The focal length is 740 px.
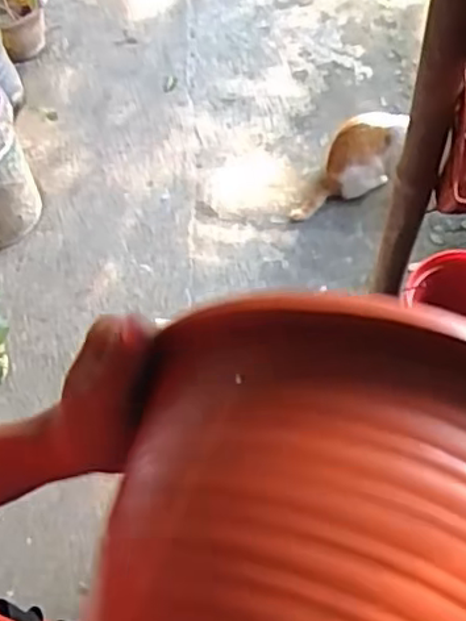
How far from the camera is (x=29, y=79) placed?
2263 millimetres

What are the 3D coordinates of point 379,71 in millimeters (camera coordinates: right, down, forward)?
(431, -695, 2233)

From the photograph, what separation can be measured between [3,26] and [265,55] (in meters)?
0.757

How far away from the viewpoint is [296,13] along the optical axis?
237.1 centimetres

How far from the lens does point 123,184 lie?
2.015 m

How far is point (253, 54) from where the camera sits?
2301 mm

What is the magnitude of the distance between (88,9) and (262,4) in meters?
0.540

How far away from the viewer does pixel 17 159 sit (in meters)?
1.795

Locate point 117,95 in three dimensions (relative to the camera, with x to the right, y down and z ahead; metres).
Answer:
(-0.326, -0.604, 2.163)

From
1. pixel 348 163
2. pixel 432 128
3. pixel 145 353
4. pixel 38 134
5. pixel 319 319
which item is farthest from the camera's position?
pixel 38 134

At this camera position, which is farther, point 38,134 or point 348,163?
point 38,134

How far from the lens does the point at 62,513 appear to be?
62.27 inches

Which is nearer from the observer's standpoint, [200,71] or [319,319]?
[319,319]

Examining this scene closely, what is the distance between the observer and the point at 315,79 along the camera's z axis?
2.263 m

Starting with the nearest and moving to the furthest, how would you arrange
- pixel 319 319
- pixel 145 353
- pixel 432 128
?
pixel 319 319
pixel 145 353
pixel 432 128

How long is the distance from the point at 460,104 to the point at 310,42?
1630 millimetres

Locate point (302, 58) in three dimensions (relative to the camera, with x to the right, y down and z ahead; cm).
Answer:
(20.8, -75.1, 229.5)

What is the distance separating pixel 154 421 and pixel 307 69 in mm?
2037

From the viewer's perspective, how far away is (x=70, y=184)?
203.3 centimetres

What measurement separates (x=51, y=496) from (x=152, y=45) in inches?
54.84

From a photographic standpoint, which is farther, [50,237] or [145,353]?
[50,237]

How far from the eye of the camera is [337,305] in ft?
1.014

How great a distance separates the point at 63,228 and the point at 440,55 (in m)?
1.412
